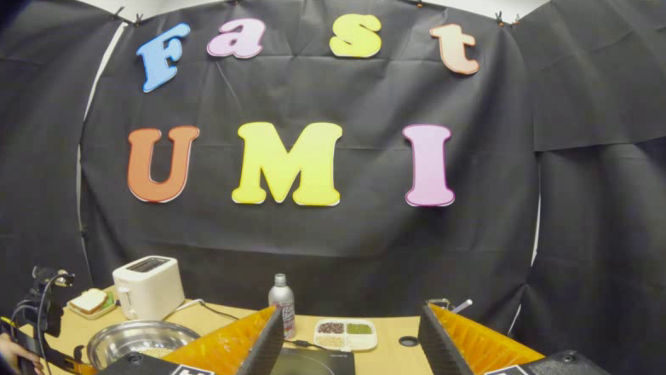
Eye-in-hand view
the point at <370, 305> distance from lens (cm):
85.8
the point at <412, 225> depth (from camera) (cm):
86.5
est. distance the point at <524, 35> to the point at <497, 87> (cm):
38.0
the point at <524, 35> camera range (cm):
79.5
